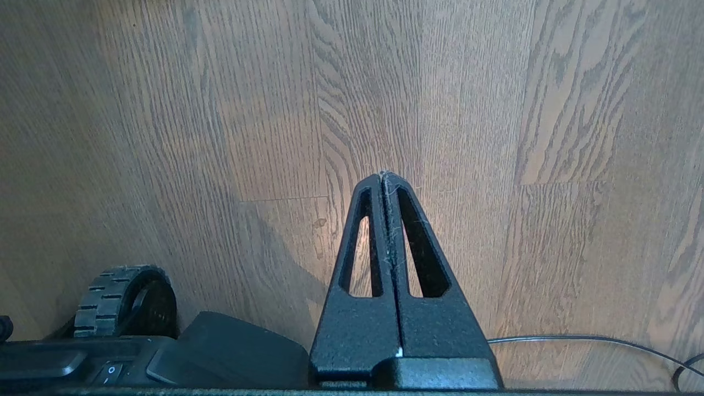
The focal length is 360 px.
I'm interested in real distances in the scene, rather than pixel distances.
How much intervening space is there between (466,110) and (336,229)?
0.757ft

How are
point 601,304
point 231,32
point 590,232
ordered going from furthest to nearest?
point 601,304 → point 590,232 → point 231,32

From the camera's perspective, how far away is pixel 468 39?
0.396 m

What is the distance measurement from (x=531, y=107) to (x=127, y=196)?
1.774ft

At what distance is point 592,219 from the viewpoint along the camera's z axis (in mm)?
485

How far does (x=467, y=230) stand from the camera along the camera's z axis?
19.35 inches

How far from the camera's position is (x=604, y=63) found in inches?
15.97

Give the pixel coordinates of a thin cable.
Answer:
[577,337]

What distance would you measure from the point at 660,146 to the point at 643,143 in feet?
0.077

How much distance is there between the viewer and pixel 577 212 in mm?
479

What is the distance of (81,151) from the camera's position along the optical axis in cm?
46.0

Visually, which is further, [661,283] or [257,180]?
[661,283]

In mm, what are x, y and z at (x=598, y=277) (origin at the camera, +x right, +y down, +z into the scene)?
(365, 112, 523)

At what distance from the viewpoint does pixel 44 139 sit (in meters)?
0.454

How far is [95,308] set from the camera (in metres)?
0.424

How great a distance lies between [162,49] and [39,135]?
0.682 feet

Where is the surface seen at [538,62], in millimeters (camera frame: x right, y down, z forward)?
(214, -160, 405)

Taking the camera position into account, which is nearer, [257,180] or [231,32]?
[231,32]
